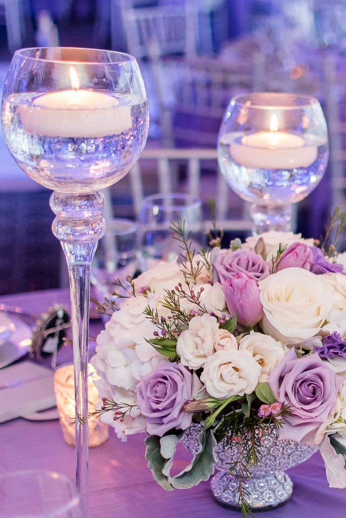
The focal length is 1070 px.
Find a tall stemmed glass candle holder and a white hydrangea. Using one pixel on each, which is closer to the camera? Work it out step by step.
Tall stemmed glass candle holder: pixel (273, 153), depth ~ 124.5 cm
White hydrangea: pixel (126, 360), depth ~ 99.5 cm
Depths: 99.5 < 124.5
Answer: white hydrangea
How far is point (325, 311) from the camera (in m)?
0.958
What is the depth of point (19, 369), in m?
1.247
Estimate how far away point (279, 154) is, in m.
1.243
